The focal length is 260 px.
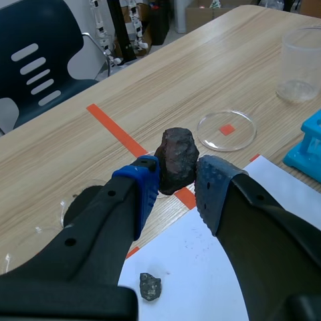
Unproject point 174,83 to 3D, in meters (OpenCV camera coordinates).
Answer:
(0.029, -0.157, 0.540)

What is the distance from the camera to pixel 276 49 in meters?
0.563

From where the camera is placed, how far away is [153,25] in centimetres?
221.1

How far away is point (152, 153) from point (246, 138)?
148 millimetres

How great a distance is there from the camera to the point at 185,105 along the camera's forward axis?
488mm

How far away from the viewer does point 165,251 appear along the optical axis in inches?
12.28

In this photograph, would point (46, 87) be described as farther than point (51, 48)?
Yes

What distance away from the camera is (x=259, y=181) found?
358mm

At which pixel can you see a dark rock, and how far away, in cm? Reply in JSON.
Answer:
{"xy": [174, 157], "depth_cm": 15.1}

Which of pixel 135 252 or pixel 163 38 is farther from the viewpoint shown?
pixel 163 38

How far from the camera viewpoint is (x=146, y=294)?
0.892 feet

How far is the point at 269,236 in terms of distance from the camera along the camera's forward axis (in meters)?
0.090

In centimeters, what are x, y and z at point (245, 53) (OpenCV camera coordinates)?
(18.1, -22.8, 57.1)

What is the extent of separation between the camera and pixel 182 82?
1.771 feet

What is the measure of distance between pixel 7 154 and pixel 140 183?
1.484ft

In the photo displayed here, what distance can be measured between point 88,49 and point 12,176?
160.5cm

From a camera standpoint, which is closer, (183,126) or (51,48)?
(183,126)

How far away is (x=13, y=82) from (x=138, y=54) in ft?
4.357
